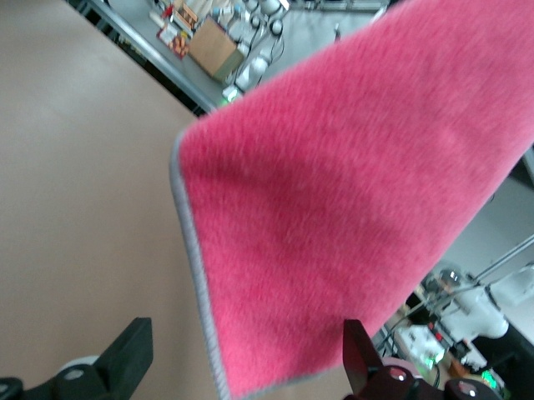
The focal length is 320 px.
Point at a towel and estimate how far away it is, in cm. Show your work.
Location: (350, 200)
Endpoints: (299, 64), (422, 277)
Size in the image = sqrt((422 - 299)^2 + (277 - 64)^2) = 246 px
Actual size ≈ 10.7 cm
Depth = focal length * actual size / size in the image = 320 * 10.7 / 246 = 13.9 cm
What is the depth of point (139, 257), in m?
0.508
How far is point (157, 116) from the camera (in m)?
1.043
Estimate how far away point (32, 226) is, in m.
0.396
